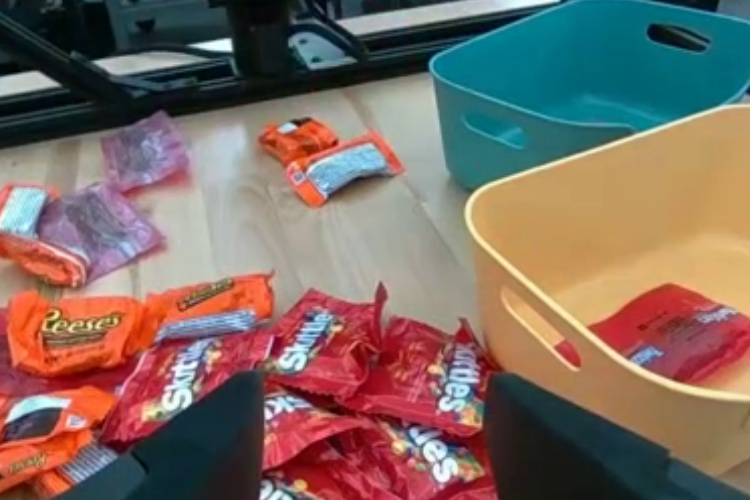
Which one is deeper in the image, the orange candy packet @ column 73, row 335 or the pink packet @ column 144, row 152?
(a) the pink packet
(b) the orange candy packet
(a)

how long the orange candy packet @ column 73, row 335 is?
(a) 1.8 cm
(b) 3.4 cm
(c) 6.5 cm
(c)

